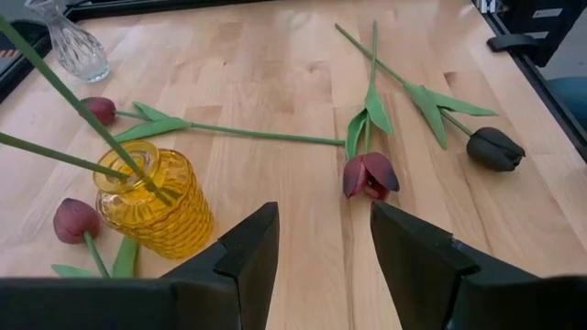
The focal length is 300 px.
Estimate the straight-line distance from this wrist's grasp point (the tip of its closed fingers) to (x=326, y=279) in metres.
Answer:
0.148

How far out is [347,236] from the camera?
259 millimetres

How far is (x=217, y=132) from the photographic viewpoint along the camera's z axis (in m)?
0.353

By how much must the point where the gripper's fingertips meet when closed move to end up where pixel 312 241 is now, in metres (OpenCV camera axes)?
(0.004, 0.045, 0.149)

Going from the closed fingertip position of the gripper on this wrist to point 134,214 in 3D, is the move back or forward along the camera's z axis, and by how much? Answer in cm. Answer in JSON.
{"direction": "forward", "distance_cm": 9.2}

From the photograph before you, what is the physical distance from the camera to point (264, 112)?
0.366m

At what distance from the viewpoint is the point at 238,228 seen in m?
0.080

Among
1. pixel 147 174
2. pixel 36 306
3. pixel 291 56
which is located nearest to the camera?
pixel 36 306

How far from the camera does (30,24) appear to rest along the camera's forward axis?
1.705 ft

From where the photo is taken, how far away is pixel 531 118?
1.031 feet

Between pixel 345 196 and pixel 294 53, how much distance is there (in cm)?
26.3

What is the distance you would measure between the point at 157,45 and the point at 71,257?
1.189 feet

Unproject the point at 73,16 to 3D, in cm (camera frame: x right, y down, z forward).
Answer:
(-43.6, -29.8, 57.7)

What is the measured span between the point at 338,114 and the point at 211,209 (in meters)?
0.179

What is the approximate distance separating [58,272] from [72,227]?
0.040 metres

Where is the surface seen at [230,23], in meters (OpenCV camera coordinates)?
(-0.113, -0.250, 0.512)

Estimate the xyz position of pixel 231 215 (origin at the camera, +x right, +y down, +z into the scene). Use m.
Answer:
(-0.061, 0.046, 0.283)

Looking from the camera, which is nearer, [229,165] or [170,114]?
[229,165]

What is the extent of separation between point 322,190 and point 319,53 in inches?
9.17

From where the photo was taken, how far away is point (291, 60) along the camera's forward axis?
0.427 metres

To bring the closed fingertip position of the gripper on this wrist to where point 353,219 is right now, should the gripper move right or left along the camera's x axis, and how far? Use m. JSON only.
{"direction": "right", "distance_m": 0.042}

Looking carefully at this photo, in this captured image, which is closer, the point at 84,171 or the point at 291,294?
the point at 291,294

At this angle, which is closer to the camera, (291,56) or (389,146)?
(389,146)

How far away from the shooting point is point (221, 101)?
1.269ft

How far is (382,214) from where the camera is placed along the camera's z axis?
0.092 m

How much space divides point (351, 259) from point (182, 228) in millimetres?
138

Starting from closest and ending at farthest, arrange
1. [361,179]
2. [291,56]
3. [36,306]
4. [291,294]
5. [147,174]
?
[36,306]
[147,174]
[291,294]
[361,179]
[291,56]
